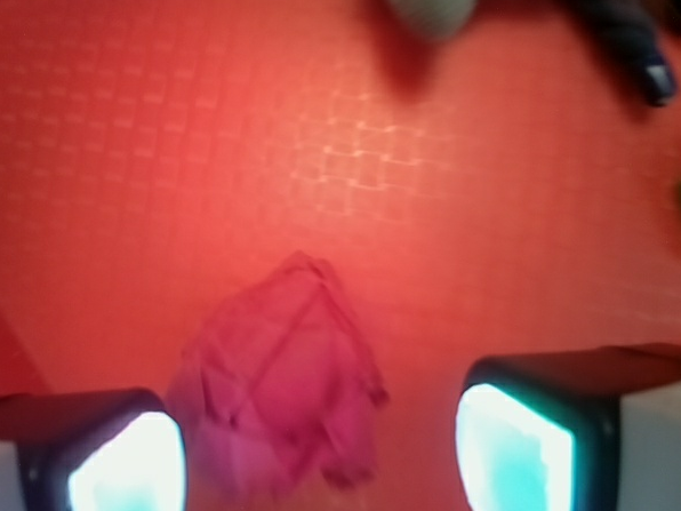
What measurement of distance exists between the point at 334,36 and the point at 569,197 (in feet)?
0.27

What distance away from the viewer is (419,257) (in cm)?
10.7

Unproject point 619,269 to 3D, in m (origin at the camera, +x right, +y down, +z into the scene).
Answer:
(0.080, 0.004, 0.107)

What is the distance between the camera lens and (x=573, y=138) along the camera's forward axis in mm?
106

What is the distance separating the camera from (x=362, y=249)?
0.352ft

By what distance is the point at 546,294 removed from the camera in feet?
0.35

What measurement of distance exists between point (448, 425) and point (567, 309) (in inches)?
1.87

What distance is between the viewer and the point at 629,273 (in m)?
0.11

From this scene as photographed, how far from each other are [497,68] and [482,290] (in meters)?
0.06

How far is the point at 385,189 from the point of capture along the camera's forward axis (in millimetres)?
107

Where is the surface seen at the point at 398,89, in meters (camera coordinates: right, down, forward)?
(0.016, -0.047, 0.107)

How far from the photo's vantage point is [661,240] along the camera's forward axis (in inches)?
4.17

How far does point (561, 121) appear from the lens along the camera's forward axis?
0.349 ft

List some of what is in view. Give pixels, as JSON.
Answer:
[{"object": "red paper", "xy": [281, 381]}]

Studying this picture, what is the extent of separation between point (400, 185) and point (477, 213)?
23mm
